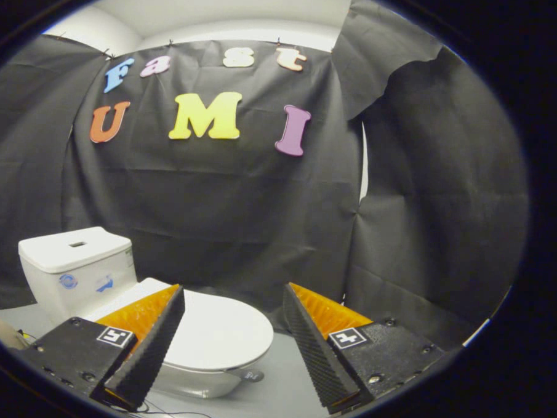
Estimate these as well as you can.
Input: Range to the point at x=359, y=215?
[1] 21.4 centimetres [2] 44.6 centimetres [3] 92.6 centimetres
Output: 3
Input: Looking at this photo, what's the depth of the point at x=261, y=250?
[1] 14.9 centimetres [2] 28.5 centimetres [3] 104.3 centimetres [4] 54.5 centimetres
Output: 3
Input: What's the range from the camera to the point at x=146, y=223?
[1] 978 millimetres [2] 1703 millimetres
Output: 1
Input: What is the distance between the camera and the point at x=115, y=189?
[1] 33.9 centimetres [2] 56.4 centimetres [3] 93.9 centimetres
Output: 3
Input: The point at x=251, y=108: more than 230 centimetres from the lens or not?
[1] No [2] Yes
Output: 1
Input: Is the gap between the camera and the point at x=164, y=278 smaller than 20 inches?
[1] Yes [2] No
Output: 2
